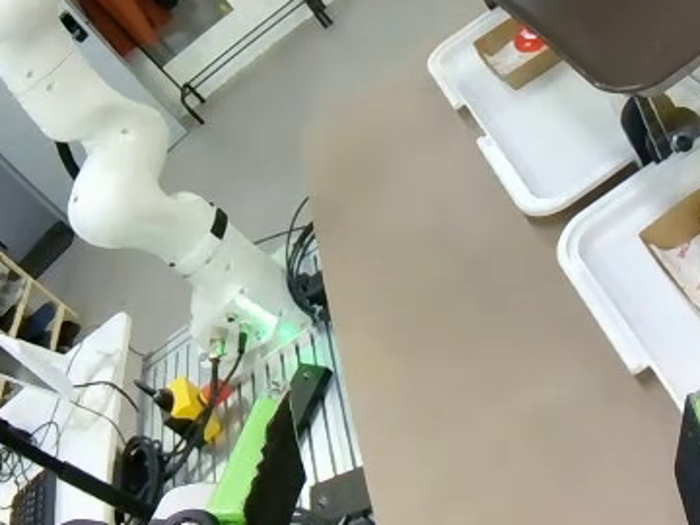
Does the spot at pixel x=395, y=267 fall at a range of less than 40 cm from the camera? No.
What is the depth value of the spot at pixel x=236, y=6 (centimeters)? Approx. 414.6 cm.
How far away does the spot at pixel x=473, y=489 sit from the point where this was shot (centimeters)? Approx. 55.6 cm.
Depth of the spot at pixel x=630, y=411 from the viewer (centimeters)? Approx. 50.4 cm.
what is distance of the spot at pixel x=650, y=249 to the camera
Give it in centimeters. Approx. 55.2 cm.
